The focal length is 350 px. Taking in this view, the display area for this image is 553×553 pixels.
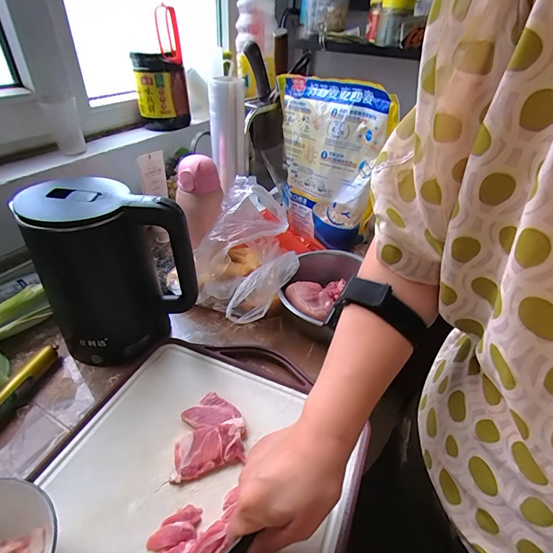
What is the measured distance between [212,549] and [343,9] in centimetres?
108.0

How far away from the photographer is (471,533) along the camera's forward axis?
272 mm

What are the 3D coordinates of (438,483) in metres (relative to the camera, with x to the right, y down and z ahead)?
(0.145, 0.185, 0.313)

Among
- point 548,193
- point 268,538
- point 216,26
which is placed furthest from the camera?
point 216,26

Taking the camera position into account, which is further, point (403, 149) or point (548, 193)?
point (403, 149)

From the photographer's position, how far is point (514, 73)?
17.6 cm

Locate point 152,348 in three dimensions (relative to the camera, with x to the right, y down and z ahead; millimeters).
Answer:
(-170, 99, 480)

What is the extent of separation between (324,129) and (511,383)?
20.76 inches

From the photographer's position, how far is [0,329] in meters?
0.46

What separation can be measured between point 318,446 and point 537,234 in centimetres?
20.0

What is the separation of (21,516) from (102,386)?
0.16 m

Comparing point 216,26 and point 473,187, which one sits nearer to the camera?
point 473,187

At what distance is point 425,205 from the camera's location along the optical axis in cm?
24.1

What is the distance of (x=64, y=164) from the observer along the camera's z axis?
58.8 cm

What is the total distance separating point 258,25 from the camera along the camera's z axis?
88.9 centimetres

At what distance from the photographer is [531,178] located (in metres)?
0.19

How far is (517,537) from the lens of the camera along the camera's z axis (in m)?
0.24

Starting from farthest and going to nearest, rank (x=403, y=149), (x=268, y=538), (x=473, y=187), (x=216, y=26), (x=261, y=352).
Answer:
(x=216, y=26) → (x=261, y=352) → (x=403, y=149) → (x=268, y=538) → (x=473, y=187)

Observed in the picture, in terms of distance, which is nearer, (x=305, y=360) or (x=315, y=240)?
(x=305, y=360)

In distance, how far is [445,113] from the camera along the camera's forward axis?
0.23 metres

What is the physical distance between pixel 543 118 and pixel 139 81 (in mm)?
728

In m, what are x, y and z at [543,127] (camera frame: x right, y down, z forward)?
(0.136, -0.076, 0.178)

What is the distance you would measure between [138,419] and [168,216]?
23.7 centimetres
